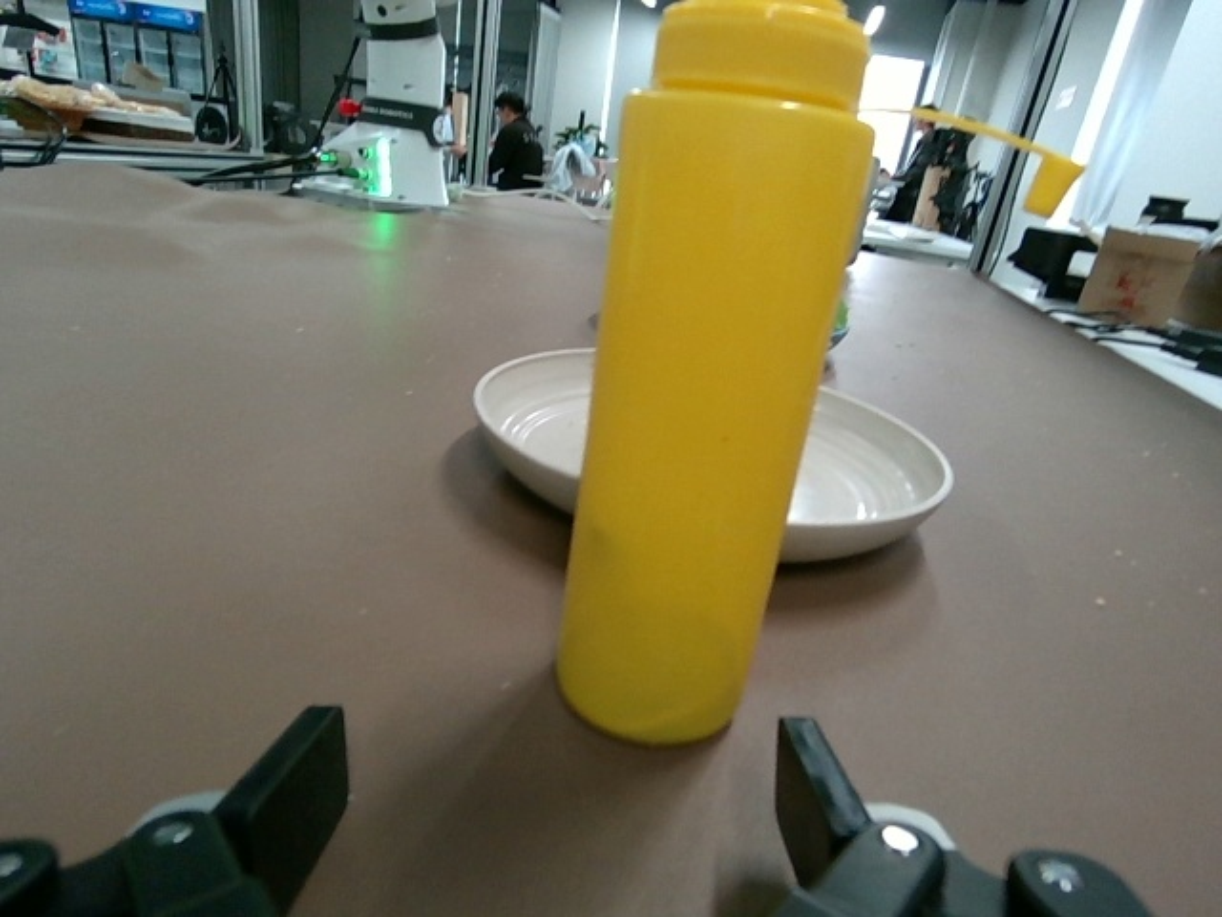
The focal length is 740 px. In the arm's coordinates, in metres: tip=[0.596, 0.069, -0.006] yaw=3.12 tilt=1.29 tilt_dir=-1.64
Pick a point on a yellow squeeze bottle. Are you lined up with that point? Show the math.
Yellow squeeze bottle: at (745, 151)
Spot straight below the gripper: (567, 730)
Gap right in the image ≈ 0.015 m
Gap up in the image ≈ -0.005 m (measured parallel to the ground, though from here the point appears above the landing spot)
Image right, in the arm's axes = (cos(yaw), sin(yaw)) = (cos(3.12), sin(3.12)) = (-1.000, 0.022)
Image up, in the arm's axes = (-sin(yaw), cos(yaw)) = (-0.022, -1.000)
Move = gap right × image right + gap up × image up = 0.015 × (-1.000, 0.022) + (-0.005) × (-0.022, -1.000) = (-0.015, 0.005) m
Goal = tip + move = (0.596, 0.069) + (-0.015, 0.005) = (0.581, 0.074) m
Length of the move = √((-0.015)² + 0.005²) = 0.016 m
Lined up (within 0.02 m)? 0.016 < 0.02, so yes
